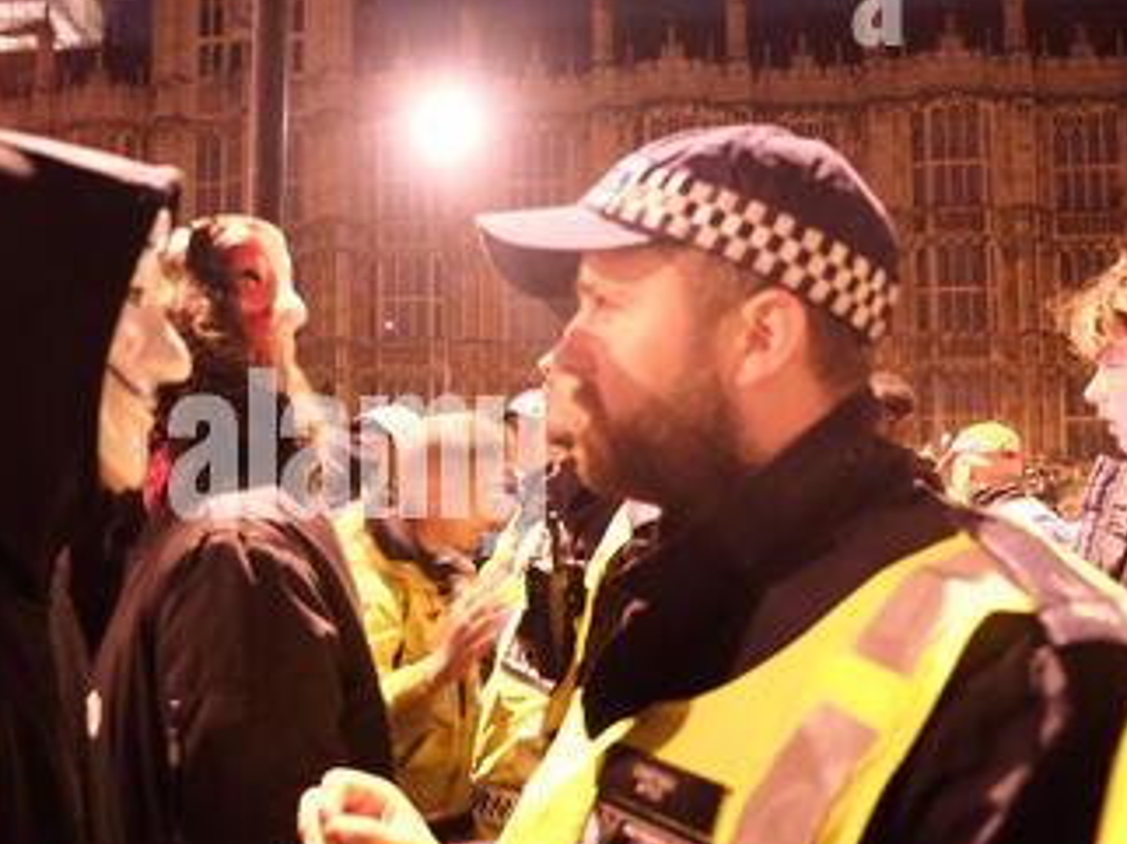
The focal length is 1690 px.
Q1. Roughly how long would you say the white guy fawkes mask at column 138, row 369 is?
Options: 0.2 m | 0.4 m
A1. 0.2 m

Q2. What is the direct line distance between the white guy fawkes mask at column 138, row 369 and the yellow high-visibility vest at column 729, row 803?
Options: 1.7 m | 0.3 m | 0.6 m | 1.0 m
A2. 0.6 m

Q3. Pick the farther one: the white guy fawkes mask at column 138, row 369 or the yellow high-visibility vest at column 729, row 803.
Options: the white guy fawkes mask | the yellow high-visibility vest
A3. the white guy fawkes mask

